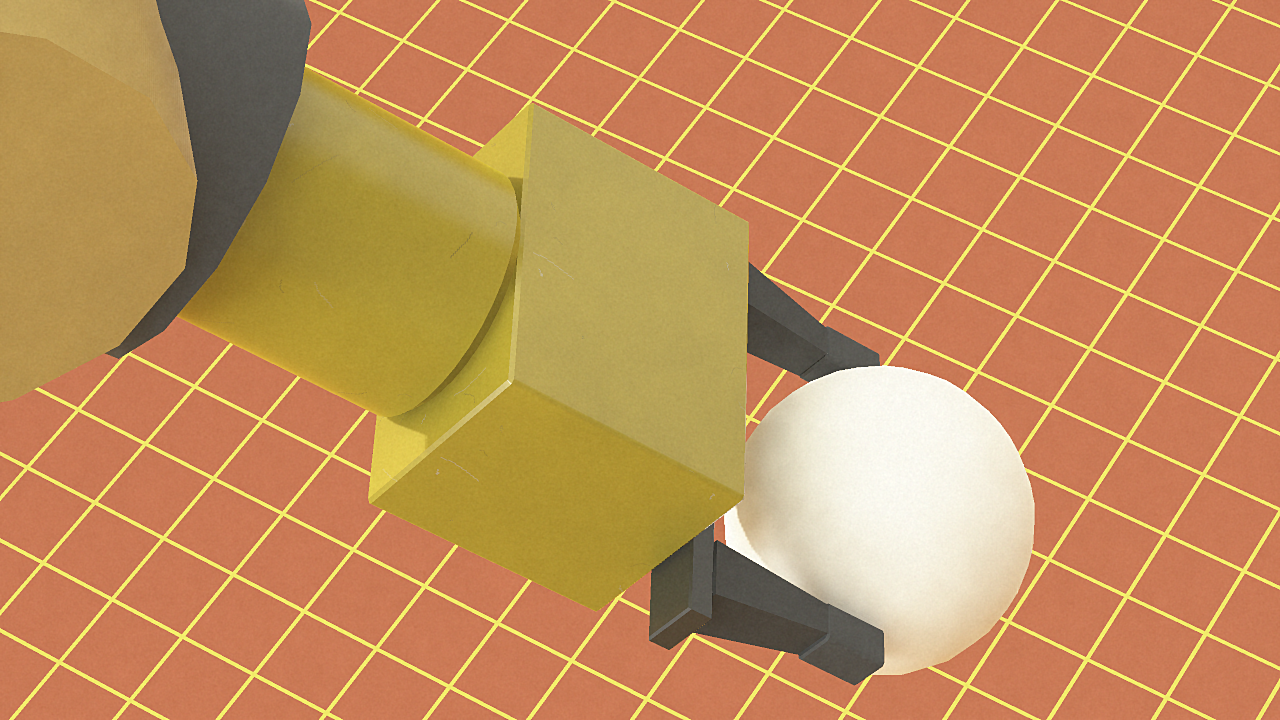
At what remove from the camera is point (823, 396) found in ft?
2.439

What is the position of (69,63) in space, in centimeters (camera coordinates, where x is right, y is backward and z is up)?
(-9.6, -59.1, 5.0)

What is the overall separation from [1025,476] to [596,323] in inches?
4.38

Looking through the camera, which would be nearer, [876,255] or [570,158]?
[570,158]

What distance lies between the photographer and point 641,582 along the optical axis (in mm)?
1001

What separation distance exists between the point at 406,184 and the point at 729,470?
86 millimetres

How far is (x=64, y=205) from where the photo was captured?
619 mm

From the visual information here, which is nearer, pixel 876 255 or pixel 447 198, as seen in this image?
pixel 447 198

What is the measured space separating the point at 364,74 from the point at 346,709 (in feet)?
0.783

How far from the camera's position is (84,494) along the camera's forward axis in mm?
1024

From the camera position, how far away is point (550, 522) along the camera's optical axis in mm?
701

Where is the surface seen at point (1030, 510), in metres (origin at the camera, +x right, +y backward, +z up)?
(0.083, -0.748, -0.032)

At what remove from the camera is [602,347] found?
0.690 m

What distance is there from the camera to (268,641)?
0.991 metres

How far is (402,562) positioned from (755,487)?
28.3 cm

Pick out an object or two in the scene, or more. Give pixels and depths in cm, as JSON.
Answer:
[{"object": "ball", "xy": [890, 508], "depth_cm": 72.5}]

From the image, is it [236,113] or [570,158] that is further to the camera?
[570,158]

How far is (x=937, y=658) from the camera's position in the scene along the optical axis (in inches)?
29.37
